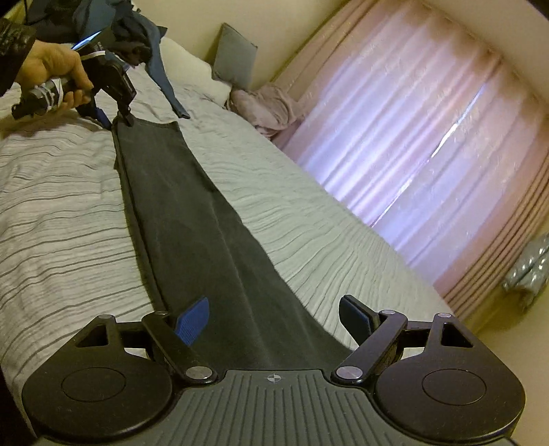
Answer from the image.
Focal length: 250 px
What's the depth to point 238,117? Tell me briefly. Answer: The camera is 1.49 meters from point 238,117.
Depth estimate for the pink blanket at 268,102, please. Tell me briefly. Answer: That's 1.79 meters.
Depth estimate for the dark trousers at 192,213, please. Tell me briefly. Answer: Its depth is about 0.33 meters.
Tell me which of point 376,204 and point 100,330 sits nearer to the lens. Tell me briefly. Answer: The nearer one is point 100,330.
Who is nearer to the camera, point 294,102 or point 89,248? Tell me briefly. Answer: Point 89,248, I think.
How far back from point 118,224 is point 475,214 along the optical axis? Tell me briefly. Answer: Looks like 1.27 meters.
